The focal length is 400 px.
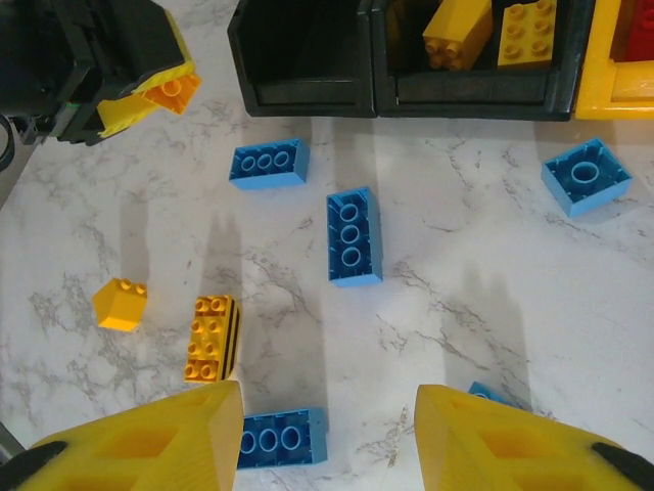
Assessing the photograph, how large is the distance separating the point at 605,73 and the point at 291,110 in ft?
0.679

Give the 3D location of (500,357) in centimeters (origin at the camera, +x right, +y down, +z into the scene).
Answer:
(9.9, 6.2, 22.8)

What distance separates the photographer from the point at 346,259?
26.9cm

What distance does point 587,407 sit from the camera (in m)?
0.204

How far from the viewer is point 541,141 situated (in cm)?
25.8

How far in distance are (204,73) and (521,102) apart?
33.6cm

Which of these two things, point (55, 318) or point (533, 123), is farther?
point (55, 318)

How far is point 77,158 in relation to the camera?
1.611ft

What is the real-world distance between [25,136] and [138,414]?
247mm

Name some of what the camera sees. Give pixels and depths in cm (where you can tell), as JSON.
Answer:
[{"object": "blue lego", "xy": [283, 438], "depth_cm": 24.3}, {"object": "yellow lego", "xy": [172, 90]}]

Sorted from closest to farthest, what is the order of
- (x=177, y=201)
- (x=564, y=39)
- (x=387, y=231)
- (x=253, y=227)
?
(x=564, y=39), (x=387, y=231), (x=253, y=227), (x=177, y=201)

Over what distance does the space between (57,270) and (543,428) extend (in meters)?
0.491

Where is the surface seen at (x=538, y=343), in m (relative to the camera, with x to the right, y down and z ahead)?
(0.118, 0.053, 0.223)

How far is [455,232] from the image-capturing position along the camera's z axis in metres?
0.263

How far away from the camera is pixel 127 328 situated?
1.158 feet

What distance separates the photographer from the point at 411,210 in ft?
0.922

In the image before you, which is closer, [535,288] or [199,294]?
[535,288]

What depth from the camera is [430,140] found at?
0.292m
